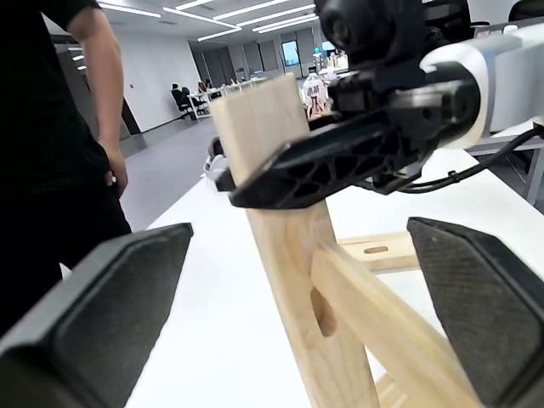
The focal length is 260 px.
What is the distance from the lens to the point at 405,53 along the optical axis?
132 mm

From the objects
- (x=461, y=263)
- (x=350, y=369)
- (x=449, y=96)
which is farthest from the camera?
(x=350, y=369)

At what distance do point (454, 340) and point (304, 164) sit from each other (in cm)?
7.8

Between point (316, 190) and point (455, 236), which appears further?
point (316, 190)

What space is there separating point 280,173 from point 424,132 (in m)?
0.069

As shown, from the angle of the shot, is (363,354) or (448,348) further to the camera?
(363,354)

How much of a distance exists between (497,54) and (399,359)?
0.174 meters

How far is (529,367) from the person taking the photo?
0.164ft

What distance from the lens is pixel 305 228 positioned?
12.1 cm

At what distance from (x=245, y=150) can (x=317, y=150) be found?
0.031 meters

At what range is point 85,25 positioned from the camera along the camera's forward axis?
0.573 metres

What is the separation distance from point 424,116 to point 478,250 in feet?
0.251

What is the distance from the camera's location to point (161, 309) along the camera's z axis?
0.254 feet

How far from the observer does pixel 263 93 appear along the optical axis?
4.34 inches

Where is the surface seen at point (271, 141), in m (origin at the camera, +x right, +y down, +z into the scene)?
(-0.005, -0.034, 0.114)

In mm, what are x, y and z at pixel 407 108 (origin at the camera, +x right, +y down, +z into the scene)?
(57, -50, 118)

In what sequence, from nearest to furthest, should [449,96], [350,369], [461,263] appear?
[461,263] → [449,96] → [350,369]

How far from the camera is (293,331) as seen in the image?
13.5 cm

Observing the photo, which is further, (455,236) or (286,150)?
(286,150)

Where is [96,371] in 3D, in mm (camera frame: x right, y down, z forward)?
(-38, 31, 52)

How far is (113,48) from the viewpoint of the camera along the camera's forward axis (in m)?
0.619

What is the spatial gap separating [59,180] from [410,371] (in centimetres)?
74.3

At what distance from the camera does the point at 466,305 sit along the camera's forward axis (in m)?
0.067
